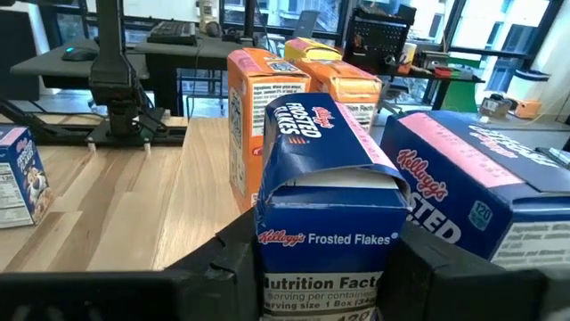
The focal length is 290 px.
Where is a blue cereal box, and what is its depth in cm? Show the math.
Location: (331, 206)
Edges: (256, 207), (406, 207)
Apparent span = 406 - 256 = 150 px
Actual span ≈ 3.7 cm
Distance from the camera = focal length · actual span / apparent span = 290 · 3.7 / 150 = 7.2 cm
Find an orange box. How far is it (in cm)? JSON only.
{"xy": [264, 78], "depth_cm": 18.0}
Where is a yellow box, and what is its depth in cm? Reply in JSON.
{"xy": [301, 47], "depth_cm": 30.5}
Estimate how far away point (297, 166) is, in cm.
7.1
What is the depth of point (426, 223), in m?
0.105
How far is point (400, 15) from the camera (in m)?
2.131
